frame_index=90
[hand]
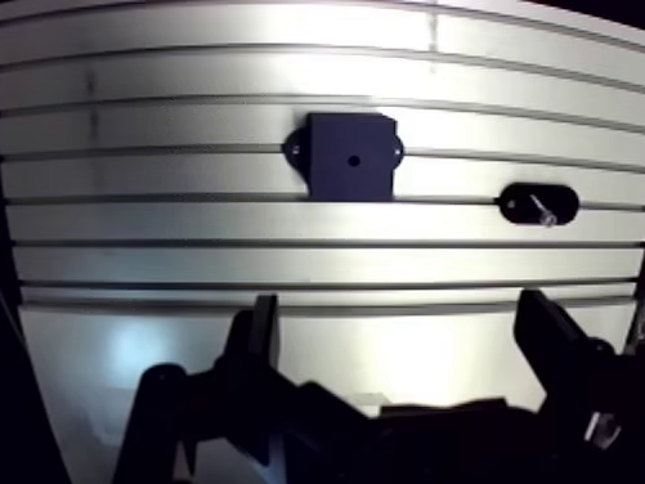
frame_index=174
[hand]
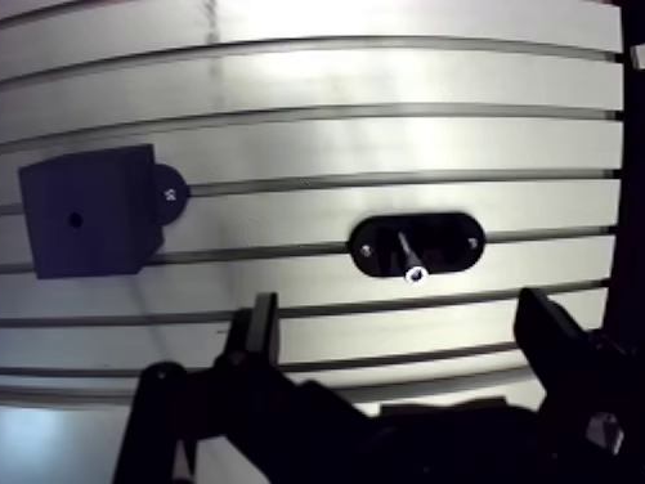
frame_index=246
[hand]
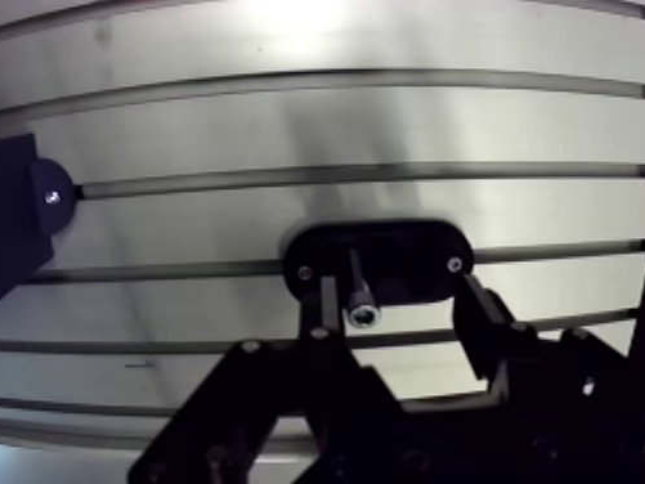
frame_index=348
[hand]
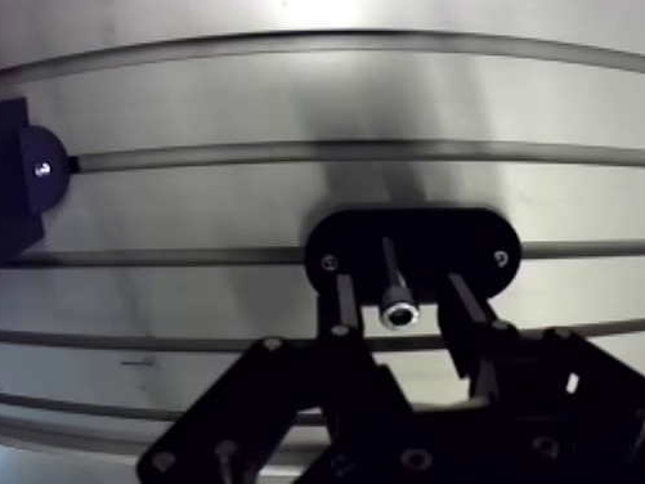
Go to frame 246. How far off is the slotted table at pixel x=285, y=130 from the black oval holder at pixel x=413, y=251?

9.3 cm

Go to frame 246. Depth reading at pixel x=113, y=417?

The depth is 30.4 cm.

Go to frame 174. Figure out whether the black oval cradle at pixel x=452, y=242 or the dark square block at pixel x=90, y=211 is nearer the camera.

The dark square block, it seems.

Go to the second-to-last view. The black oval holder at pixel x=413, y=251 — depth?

It's roughly 26.3 cm from the lens.

